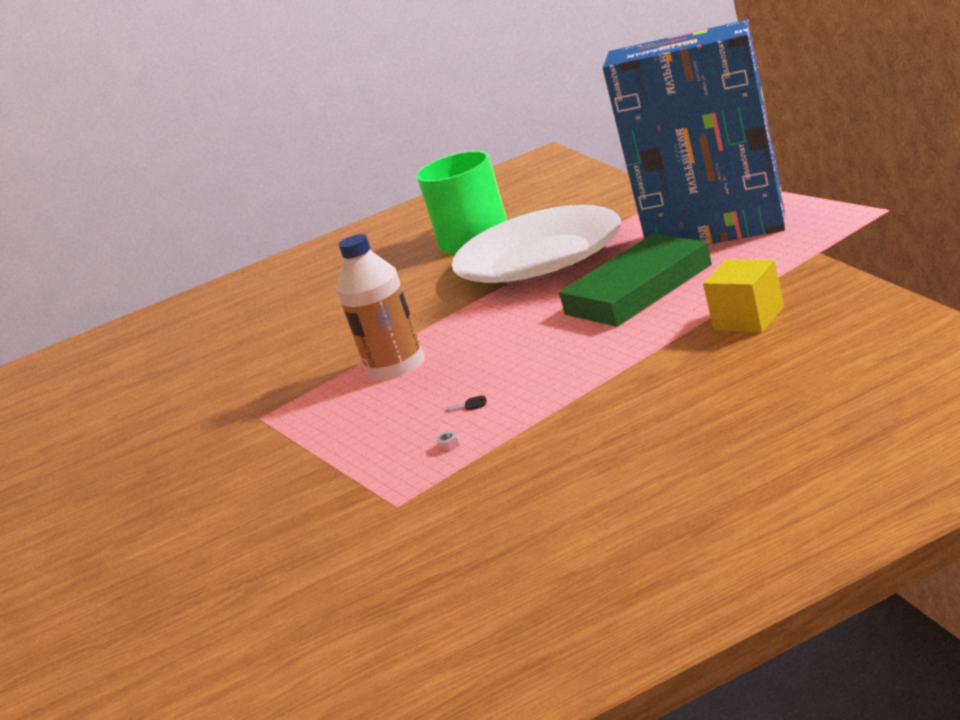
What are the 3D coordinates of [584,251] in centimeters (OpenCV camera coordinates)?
(11.9, -12.4, 153.2)

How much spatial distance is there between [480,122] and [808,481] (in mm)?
3323

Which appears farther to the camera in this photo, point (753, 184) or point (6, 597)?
point (753, 184)

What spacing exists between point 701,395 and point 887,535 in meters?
0.275

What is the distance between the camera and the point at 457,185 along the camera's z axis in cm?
160.8

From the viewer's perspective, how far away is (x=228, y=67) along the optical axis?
3946 millimetres

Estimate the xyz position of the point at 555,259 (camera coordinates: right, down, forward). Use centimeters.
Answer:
(8.6, -11.5, 153.5)

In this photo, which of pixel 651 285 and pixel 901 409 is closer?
pixel 901 409

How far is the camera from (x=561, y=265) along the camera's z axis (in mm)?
1514

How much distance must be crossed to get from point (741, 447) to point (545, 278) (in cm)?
46.5

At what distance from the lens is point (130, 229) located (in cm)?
403.0

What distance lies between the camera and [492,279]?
1518mm

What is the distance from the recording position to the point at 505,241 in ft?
5.290

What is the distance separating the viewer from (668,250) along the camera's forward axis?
1.408 meters

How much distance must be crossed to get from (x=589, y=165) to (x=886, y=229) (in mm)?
428

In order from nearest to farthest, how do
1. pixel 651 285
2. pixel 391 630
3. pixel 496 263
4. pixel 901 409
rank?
pixel 391 630 < pixel 901 409 < pixel 651 285 < pixel 496 263

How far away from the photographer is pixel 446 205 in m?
1.622
